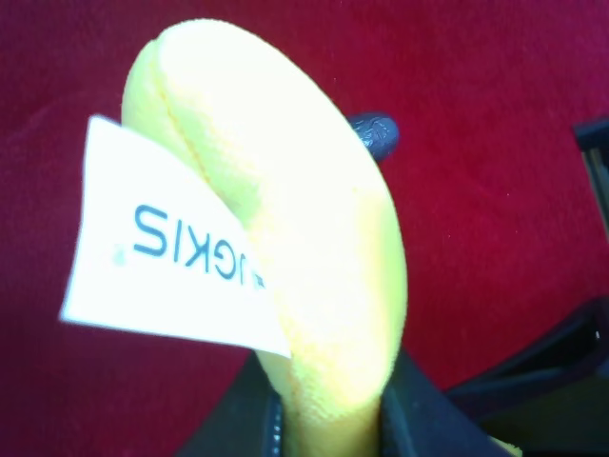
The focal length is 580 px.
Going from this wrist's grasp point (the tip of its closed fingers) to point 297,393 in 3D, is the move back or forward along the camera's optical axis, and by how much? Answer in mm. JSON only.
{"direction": "back", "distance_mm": 34}

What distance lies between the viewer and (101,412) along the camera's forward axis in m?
0.36

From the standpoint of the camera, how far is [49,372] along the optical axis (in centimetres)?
35.2

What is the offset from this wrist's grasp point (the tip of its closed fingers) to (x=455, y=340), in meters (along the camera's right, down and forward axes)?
(0.115, 0.061, 0.350)

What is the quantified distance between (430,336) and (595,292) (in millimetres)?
179

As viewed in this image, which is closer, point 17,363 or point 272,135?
point 272,135

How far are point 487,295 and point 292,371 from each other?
43.3cm

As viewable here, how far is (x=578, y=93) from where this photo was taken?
581 mm

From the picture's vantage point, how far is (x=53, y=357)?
0.35 metres

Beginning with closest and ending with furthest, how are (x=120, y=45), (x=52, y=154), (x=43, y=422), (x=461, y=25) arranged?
(x=43, y=422), (x=52, y=154), (x=120, y=45), (x=461, y=25)

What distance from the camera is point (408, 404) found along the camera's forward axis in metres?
0.09

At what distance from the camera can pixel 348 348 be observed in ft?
0.28

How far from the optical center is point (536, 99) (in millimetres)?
555

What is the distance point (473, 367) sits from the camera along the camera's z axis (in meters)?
0.47

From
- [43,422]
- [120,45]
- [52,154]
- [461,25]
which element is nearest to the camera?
[43,422]

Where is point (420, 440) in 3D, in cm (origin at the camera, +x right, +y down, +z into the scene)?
(1.6, 2.9, 8.1)

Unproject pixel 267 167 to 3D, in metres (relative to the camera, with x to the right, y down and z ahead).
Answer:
(-0.006, -0.009, 0.085)

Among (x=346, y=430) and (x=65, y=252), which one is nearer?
(x=346, y=430)

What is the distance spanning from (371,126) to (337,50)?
0.09 m

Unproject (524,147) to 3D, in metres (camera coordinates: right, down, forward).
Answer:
(0.199, -0.076, 0.537)

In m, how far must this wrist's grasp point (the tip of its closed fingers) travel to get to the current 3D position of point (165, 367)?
0.28

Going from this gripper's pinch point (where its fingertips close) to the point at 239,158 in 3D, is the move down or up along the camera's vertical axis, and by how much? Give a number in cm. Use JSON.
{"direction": "up", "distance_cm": 3.8}

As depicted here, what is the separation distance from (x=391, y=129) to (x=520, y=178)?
0.505 feet

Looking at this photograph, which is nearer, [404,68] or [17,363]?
[17,363]

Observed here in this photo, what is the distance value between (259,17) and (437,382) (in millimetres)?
432

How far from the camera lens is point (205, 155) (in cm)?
8.4
